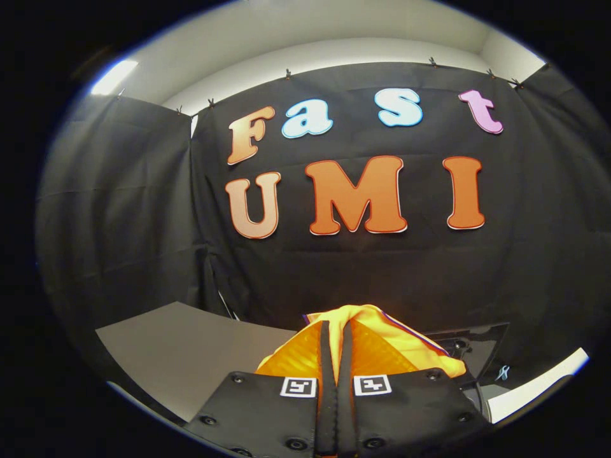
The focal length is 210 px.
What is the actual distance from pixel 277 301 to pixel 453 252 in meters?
0.803

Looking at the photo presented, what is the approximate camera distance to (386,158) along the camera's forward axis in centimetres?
69.2

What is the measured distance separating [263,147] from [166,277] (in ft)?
2.811

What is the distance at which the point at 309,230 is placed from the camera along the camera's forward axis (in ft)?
2.674

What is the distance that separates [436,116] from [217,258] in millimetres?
1288

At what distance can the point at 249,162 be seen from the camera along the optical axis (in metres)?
0.897

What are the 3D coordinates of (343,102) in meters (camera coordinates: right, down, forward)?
(0.142, -0.658, 0.740)

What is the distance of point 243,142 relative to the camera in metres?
0.903

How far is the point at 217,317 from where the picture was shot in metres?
0.419

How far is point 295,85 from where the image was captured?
0.818 m

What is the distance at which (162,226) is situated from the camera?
0.826 m

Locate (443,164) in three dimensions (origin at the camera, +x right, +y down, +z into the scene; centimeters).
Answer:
(51.4, -29.2, 61.6)

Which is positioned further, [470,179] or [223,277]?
[223,277]

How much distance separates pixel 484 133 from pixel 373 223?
71.2cm

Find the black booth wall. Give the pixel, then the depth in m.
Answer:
(368, 273), 0.742 m

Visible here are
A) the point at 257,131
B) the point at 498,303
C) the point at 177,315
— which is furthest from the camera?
the point at 257,131

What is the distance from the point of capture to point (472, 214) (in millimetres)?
583

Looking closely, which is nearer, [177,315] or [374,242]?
[177,315]

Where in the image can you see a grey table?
(178, 350)
